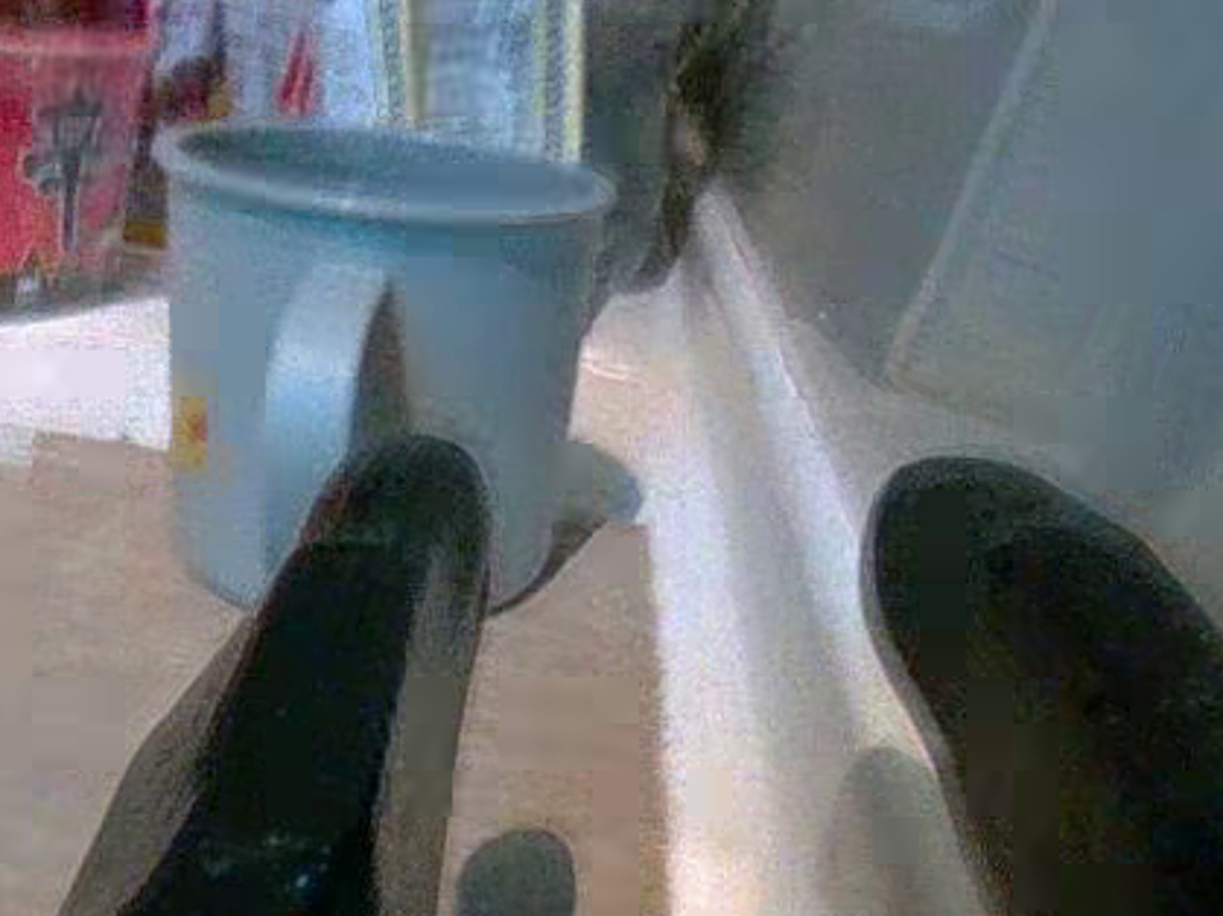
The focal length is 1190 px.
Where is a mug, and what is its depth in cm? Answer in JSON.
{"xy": [375, 284], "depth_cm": 17.7}
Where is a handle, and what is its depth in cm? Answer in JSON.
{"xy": [337, 401], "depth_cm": 16.2}
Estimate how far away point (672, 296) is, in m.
0.442
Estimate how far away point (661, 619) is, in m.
0.226
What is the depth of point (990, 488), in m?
0.090
